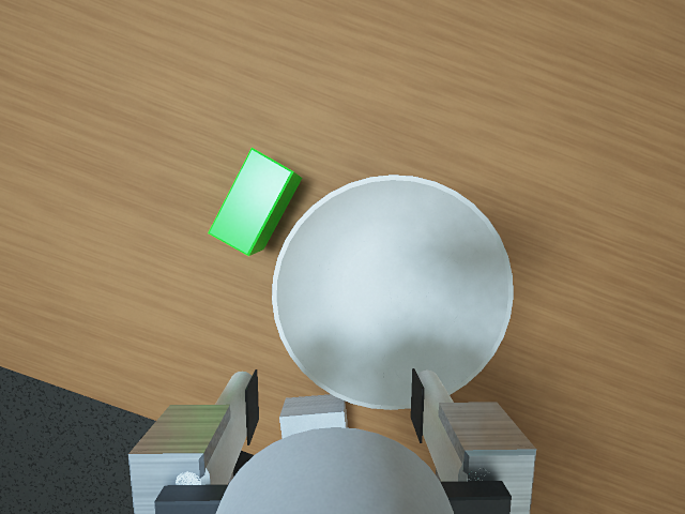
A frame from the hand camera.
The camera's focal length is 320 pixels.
Operator: How far back from the lens is the point at x=198, y=127 in cm? Number only.
Robot: 24.0
Operator: Between the point at x=379, y=428 and the bowl near x=392, y=290, how far is it in cm? Number only.
Robot: 11.9
Operator: Guess how far the bowl near x=392, y=290 is from the lens. Measure in cm. Number only.
Robot: 25.0
Operator: What's the straight distance from the point at x=682, y=252 over to the block near x=311, y=413 in cm? Number only.
Robot: 30.6
Operator: Distance, the point at x=125, y=306 to the point at x=88, y=169 in cm? Number only.
Robot: 10.9
Operator: What is the distance between the point at x=198, y=127 and the point at x=200, y=302, measured point to point in cm? Number only.
Robot: 13.3
